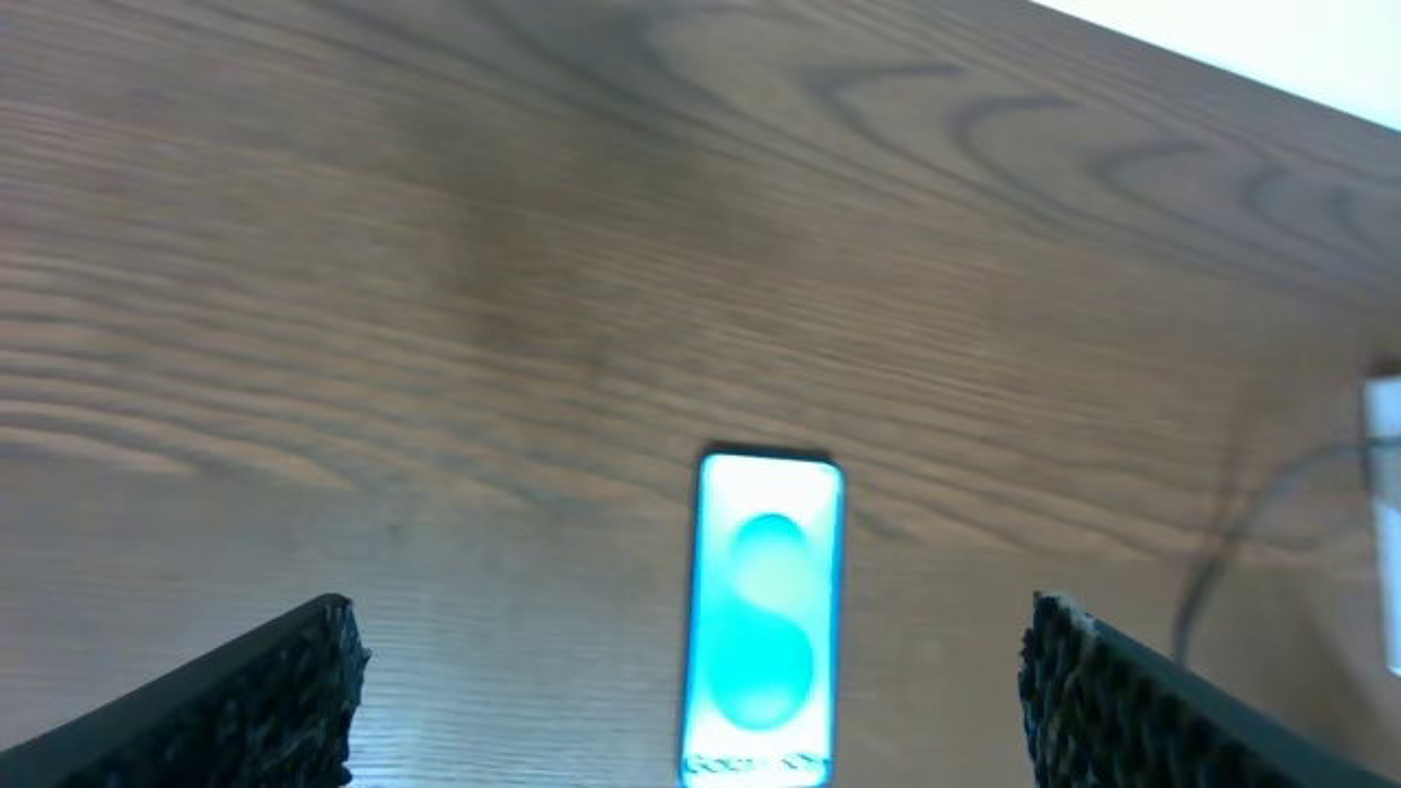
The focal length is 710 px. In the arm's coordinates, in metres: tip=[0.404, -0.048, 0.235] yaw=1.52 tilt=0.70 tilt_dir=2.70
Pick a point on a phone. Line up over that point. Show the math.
Phone: at (771, 491)
Where the gripper would land: (539, 559)
Gap right in the picture ~ 0.109 m
Gap up in the picture ~ 0.033 m
Picture right, in the arm's axes = (cos(yaw), sin(yaw)) = (cos(1.52), sin(1.52)) = (0.051, 0.999)
Picture up, in the arm's axes = (-sin(yaw), cos(yaw)) = (-0.999, 0.051)
Move = gap right * picture right + gap up * picture up = 0.109 * (0.051, 0.999) + 0.033 * (-0.999, 0.051) = (-0.027, 0.111) m
Goal = tip + move = (0.404, -0.048) + (-0.027, 0.111) = (0.377, 0.063) m
Length of the move = sqrt((-0.027)**2 + 0.111**2) = 0.114 m
Lined up to begin with (within 0.02 m)? 0.114 >= 0.02, so no
